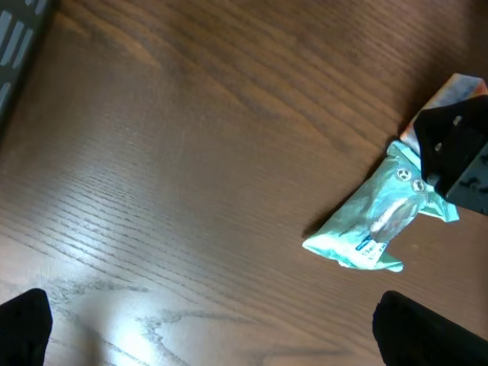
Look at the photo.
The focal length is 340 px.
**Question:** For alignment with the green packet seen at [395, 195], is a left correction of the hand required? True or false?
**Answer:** false

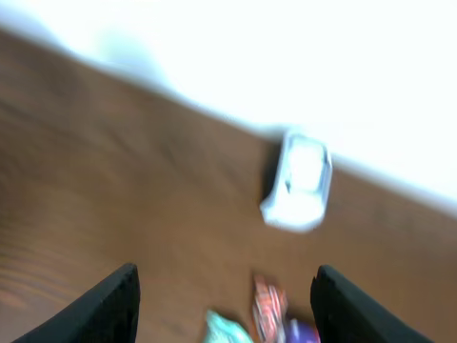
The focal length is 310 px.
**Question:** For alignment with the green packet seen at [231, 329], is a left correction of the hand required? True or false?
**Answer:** false

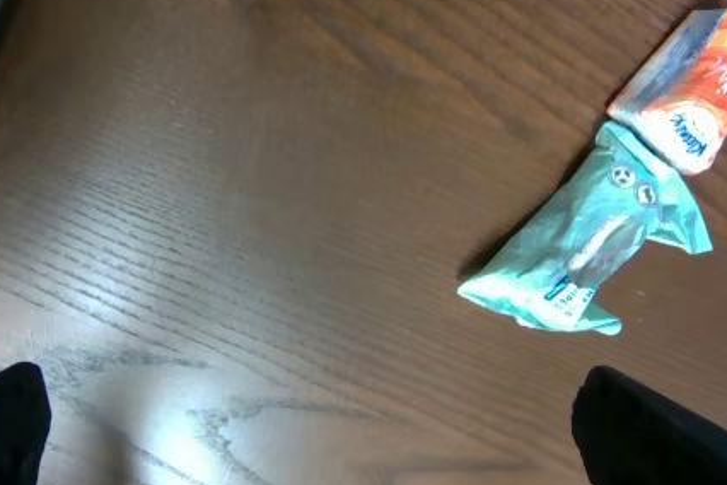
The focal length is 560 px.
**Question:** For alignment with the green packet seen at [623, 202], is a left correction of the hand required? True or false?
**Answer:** false

